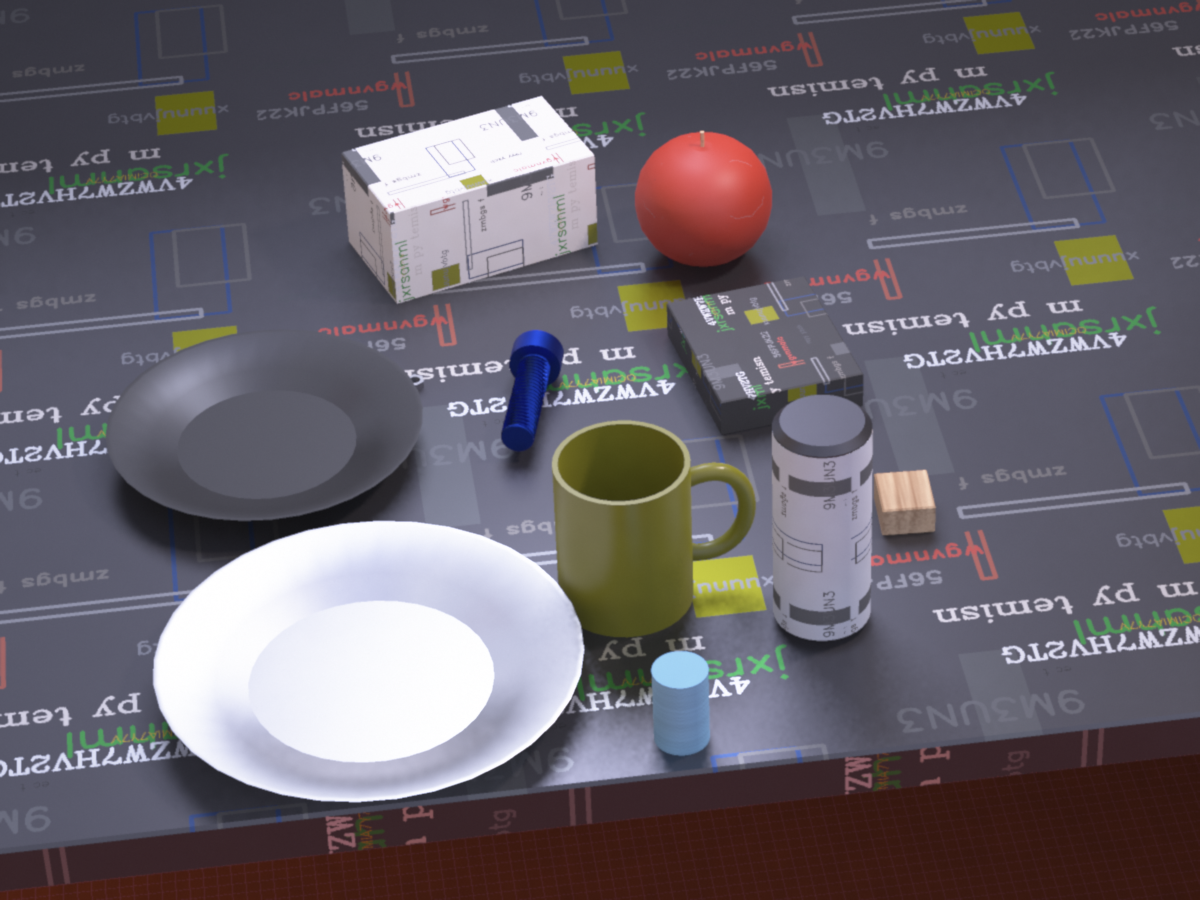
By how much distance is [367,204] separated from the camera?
233.9cm

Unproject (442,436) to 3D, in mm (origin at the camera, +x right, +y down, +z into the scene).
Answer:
(-92, -8, 2235)

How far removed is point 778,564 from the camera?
6.748 ft

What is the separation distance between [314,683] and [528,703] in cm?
12.1

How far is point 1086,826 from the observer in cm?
304.7

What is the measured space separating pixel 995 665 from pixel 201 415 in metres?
0.507

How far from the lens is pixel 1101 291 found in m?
2.329

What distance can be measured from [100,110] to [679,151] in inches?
16.99

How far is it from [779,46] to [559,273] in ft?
0.978

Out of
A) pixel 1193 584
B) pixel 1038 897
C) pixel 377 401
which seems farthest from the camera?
pixel 1038 897

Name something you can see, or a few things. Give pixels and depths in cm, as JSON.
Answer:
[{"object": "mug", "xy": [633, 525], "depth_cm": 203.8}]

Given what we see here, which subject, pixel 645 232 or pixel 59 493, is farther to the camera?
pixel 645 232

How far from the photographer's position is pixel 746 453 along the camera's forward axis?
2.212m

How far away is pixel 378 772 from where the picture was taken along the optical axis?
199.1 centimetres

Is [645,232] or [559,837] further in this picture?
[559,837]

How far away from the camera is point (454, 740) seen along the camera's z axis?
2.014m

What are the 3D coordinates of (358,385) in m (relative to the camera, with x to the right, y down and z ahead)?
(-0.142, -0.038, 2.259)

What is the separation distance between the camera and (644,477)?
2.106m
